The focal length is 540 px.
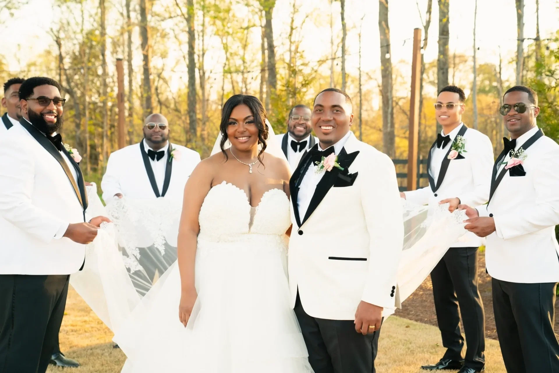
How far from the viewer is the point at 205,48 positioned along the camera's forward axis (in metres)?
25.0

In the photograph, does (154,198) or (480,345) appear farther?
(154,198)

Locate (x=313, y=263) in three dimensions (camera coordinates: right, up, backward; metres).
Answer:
(0.20, -0.46, -3.23)

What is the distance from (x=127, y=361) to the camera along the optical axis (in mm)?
3742

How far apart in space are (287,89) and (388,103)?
910 centimetres

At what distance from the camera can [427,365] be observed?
17.8ft

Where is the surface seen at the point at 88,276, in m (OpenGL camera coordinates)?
(-1.54, -0.73, -4.35)

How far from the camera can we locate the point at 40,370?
3936 mm

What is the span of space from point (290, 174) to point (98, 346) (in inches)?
147

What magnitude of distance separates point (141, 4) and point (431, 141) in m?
15.7

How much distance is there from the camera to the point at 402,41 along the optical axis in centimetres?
1227

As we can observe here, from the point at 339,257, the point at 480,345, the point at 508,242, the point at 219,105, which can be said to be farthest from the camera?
the point at 219,105

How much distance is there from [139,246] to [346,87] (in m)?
23.2

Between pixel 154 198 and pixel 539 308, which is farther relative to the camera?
pixel 154 198

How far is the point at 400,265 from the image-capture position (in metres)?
4.24

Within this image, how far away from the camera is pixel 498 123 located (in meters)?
30.8

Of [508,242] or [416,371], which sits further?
[416,371]

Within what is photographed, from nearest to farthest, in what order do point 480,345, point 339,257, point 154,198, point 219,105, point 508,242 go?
point 339,257 → point 508,242 → point 480,345 → point 154,198 → point 219,105

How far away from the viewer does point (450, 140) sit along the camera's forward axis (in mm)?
5316

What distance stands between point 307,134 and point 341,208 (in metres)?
4.36

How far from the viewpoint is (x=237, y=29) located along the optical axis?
20.9m

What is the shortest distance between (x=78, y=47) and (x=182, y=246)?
84.8ft

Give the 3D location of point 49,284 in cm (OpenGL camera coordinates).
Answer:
(-155, -66, -362)
